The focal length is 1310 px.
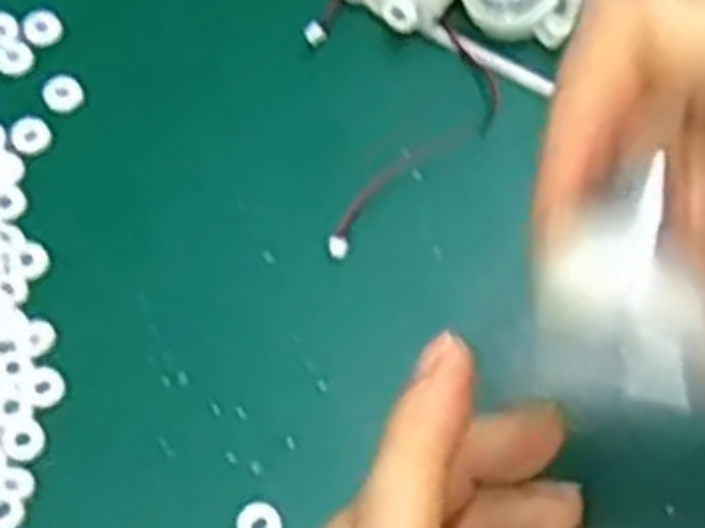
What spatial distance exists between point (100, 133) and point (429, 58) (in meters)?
0.102

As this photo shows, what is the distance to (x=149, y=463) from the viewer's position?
350mm

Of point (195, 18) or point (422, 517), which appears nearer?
point (422, 517)

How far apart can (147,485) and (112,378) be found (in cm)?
3.2

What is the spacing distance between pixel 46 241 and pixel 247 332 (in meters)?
0.064

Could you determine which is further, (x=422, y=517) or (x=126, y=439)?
(x=126, y=439)

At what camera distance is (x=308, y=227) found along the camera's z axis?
37.4cm

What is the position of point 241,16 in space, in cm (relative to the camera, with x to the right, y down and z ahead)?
(-3.4, -7.7, 40.1)

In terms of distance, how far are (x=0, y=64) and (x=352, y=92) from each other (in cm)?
10.7

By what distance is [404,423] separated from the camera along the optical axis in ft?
0.753

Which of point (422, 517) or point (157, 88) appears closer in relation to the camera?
point (422, 517)

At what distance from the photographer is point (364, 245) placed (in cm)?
37.2

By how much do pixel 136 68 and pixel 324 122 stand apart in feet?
0.201

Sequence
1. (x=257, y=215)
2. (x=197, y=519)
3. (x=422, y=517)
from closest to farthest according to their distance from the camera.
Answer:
(x=422, y=517), (x=197, y=519), (x=257, y=215)

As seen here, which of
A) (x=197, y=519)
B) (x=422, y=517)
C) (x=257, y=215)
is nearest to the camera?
(x=422, y=517)

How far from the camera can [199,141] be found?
0.386 metres

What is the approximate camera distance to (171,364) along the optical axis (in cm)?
36.2

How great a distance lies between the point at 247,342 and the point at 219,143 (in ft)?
0.203

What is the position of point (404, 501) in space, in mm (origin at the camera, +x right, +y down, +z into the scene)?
(9, 40, 226)

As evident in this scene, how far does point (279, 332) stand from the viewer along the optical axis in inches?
14.33

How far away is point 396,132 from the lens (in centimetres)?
38.5

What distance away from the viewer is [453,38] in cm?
39.9

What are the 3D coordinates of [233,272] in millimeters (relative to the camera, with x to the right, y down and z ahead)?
(-33, 2, 371)
